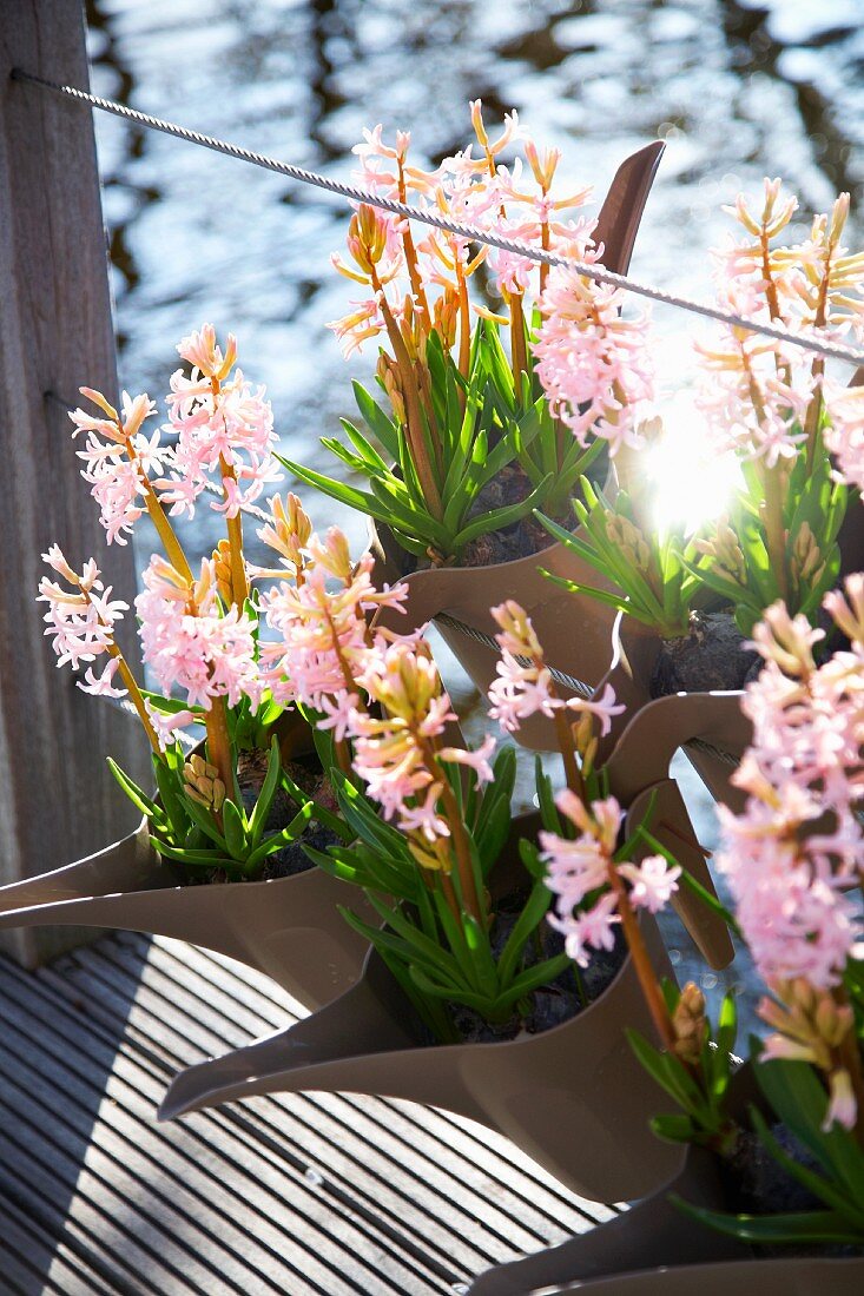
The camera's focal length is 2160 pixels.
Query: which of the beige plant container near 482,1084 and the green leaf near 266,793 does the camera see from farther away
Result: The green leaf is the farther one.
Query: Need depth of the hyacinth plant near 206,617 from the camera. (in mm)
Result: The depth is 1005 mm.
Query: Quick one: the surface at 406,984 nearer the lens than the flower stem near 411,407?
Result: Yes
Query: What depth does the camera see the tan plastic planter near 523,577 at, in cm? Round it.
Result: Around 116 cm.
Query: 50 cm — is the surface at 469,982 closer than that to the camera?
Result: No
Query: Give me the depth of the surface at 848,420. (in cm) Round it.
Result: It's roughly 88 cm from the lens.
